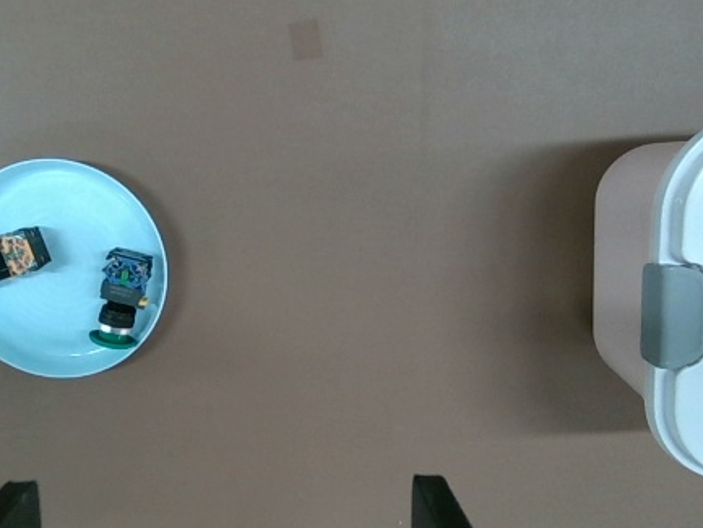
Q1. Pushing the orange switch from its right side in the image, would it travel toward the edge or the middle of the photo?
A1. the edge

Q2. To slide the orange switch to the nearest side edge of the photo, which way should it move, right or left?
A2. left

